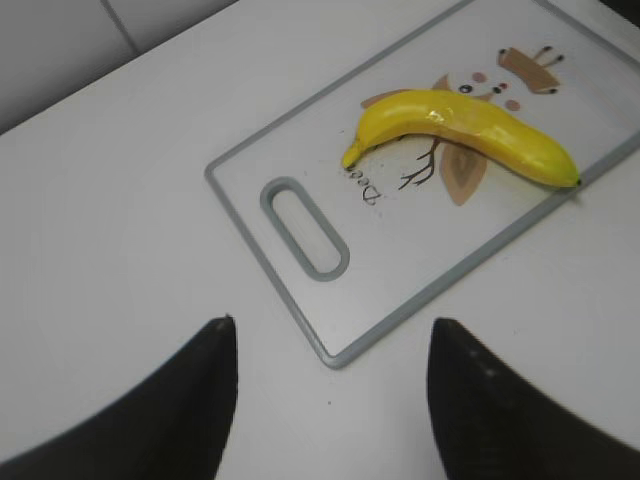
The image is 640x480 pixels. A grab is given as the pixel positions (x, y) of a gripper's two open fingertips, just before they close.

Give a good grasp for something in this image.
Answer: [[448, 168], [471, 93]]

